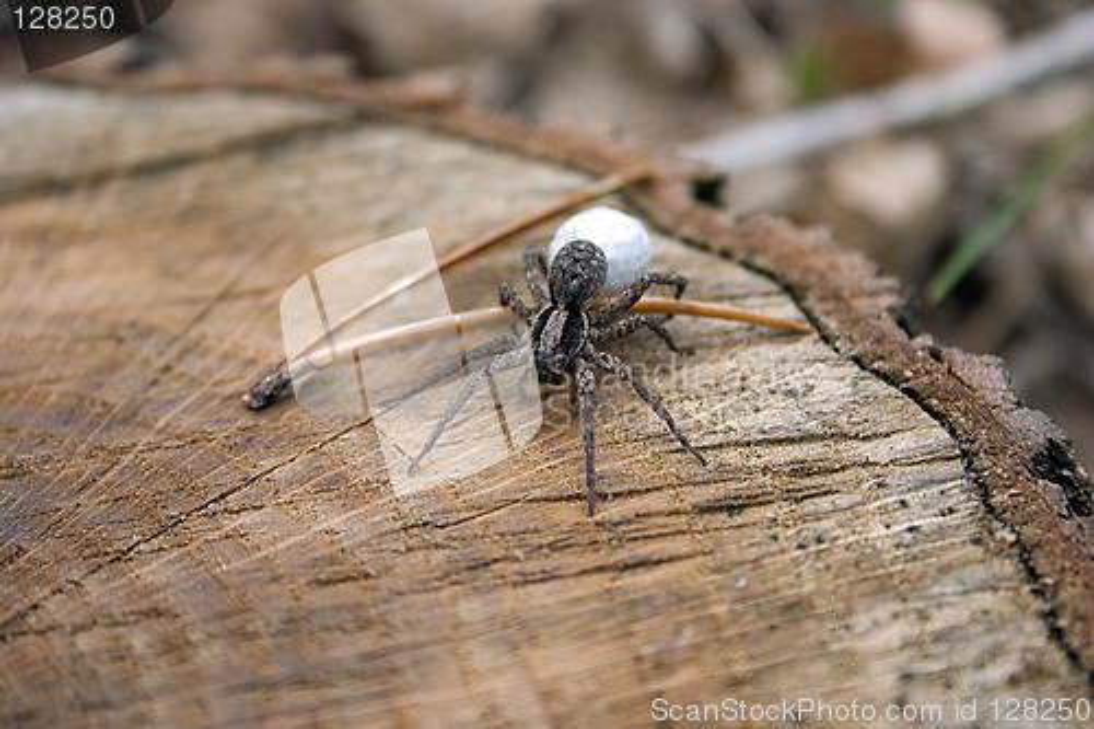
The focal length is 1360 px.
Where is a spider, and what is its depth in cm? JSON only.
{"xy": [574, 340], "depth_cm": 12.5}
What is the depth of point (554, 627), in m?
0.102
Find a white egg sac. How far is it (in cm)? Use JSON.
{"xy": [611, 244], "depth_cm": 12.9}
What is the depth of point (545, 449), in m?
0.114
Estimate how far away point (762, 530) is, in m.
0.106
